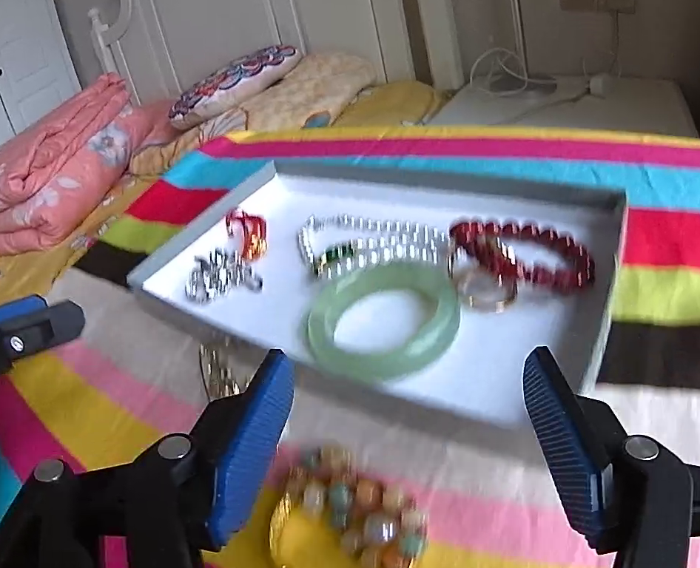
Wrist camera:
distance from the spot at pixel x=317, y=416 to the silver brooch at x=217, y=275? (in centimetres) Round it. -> My estimate is 14 cm.
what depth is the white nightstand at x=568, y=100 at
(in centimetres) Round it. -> I'd estimate 76 cm.
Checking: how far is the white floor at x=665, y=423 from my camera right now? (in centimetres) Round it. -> I'd estimate 15 cm.
